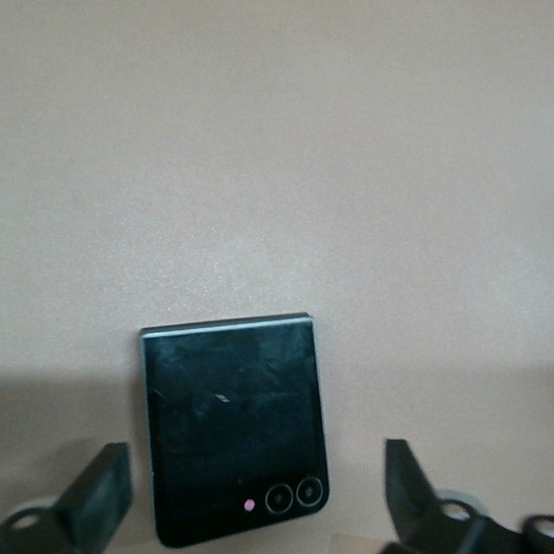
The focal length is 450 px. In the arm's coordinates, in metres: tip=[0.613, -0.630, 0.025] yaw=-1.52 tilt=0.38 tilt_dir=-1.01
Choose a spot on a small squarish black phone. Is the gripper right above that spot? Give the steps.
Small squarish black phone: pixel (233, 426)
Spot straight below the gripper: (248, 440)
Gap right in the picture ≈ -0.006 m
Gap up in the picture ≈ 0.006 m
Picture right, in the arm's axes = (cos(yaw), sin(yaw)) = (cos(-1.52), sin(-1.52)) = (0.051, -0.999)
Picture up, in the arm's axes = (-sin(yaw), cos(yaw)) = (0.999, 0.051)
Move = gap right × picture right + gap up × picture up = -0.006 × (0.051, -0.999) + 0.006 × (0.999, 0.051) = (0.006, 0.006) m
Target = tip + move = (0.613, -0.630) + (0.006, 0.006) = (0.619, -0.624) m
Distance to move = √(0.006² + 0.006²) = 0.008 m
Lined up (within 0.02 m)? 0.008 < 0.02, so yes
